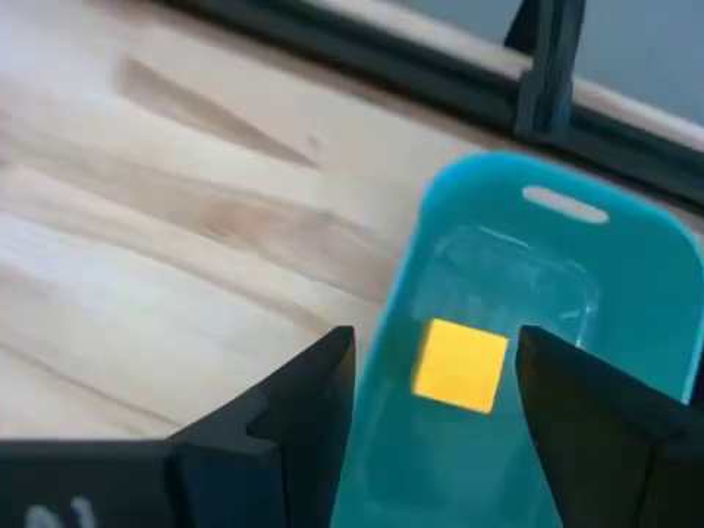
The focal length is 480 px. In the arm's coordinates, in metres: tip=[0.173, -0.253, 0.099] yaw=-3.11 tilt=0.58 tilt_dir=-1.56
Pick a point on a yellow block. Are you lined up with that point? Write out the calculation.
Yellow block: pixel (456, 374)
Going straight down, the gripper lands at: (420, 359)
Gap right in the image ≈ 0.014 m
Gap up in the image ≈ -0.005 m
Image right, in the arm's axes = (cos(yaw), sin(yaw)) = (cos(-3.11), sin(-3.11)) = (-1.000, -0.032)
Image up, in the arm's axes = (-sin(yaw), cos(yaw)) = (0.032, -1.000)
Move = gap right * image right + gap up * image up = 0.014 * (-1.000, -0.032) + (-0.005) * (0.032, -1.000) = (-0.014, 0.005) m
New position = tip + move = (0.173, -0.253) + (-0.014, 0.005) = (0.159, -0.248) m
Length of the move = sqrt((-0.014)^2 + 0.005^2) = 0.015 m
Lined up (within 0.02 m)? 0.015 < 0.02, so yes
